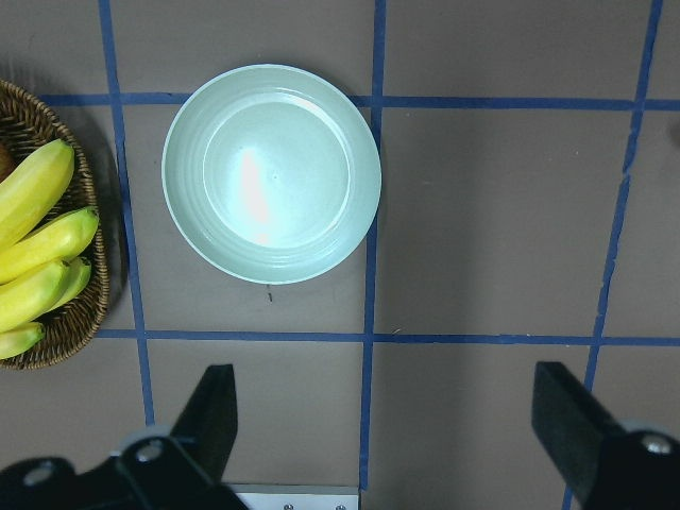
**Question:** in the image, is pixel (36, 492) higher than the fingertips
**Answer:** no

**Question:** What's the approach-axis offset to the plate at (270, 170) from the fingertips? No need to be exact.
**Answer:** 0.32 m

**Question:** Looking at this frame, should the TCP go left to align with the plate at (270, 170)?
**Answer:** yes

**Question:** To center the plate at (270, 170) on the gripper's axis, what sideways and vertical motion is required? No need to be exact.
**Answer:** 0.09 m to the left; 0.05 m up

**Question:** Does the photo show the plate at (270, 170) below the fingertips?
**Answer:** no

